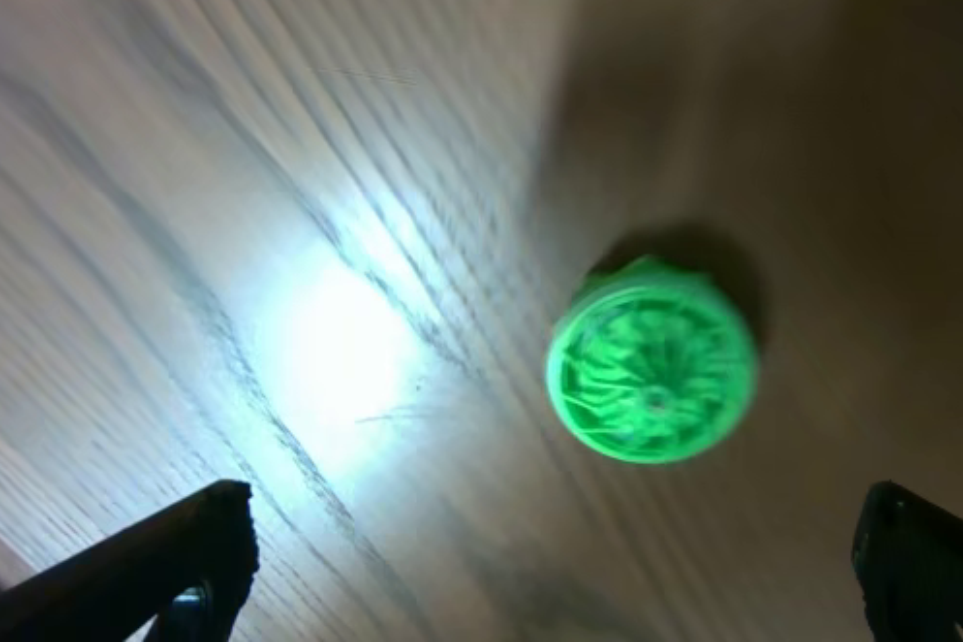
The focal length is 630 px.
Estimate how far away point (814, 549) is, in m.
0.199
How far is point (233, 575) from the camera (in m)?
0.092
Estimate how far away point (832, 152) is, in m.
0.159
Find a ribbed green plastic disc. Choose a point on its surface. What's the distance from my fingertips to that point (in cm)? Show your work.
Where the fingertips would meet: pixel (539, 518), depth ≈ 9.5 cm
Ribbed green plastic disc: pixel (650, 373), depth ≈ 15.8 cm
Ahead = object depth - fingertip depth = 15.8 - 9.5 = 6.3 cm
Right of the fingertips ≈ 2.7 cm
Down from the fingertips ≈ -1.4 cm
Total distance = √(ahead² + right² + down²) = √(6.3² + 2.7² + (-1.4)²) = 7.0 cm
